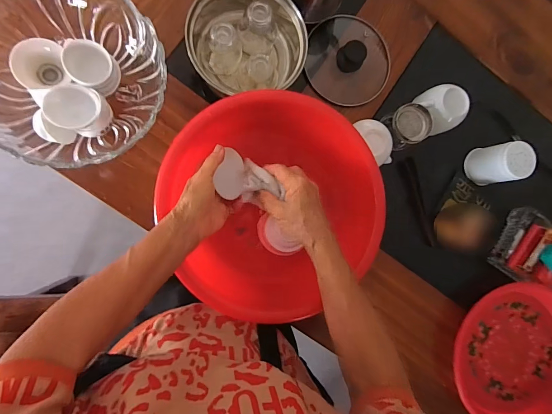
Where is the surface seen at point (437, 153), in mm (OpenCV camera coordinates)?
(284, -93, 578)

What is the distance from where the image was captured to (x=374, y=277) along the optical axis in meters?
0.543

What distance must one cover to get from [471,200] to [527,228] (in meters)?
0.101

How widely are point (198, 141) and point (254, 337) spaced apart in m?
0.268

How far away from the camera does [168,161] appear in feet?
1.334

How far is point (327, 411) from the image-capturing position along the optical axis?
0.318 meters

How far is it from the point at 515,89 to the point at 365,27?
0.305 m

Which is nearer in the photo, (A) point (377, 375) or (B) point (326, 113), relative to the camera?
(A) point (377, 375)

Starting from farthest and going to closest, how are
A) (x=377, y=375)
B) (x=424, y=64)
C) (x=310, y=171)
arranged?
1. (x=424, y=64)
2. (x=310, y=171)
3. (x=377, y=375)

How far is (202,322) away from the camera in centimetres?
42.4

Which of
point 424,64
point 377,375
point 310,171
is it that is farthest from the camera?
point 424,64

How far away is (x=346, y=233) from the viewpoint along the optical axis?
480 mm

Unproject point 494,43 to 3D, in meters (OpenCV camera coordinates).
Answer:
(0.395, -0.297, 0.598)

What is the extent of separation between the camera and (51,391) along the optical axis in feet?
0.817

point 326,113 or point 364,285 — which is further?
point 364,285

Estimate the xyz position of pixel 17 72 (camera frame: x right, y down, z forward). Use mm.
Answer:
(-325, -169, 395)

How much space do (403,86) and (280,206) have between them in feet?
1.146

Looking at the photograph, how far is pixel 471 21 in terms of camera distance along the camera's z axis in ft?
1.955

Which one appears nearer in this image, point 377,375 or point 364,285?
point 377,375

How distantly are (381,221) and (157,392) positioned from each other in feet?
1.109

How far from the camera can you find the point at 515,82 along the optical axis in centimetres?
60.7

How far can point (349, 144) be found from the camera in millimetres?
459

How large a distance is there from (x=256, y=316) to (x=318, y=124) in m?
0.282
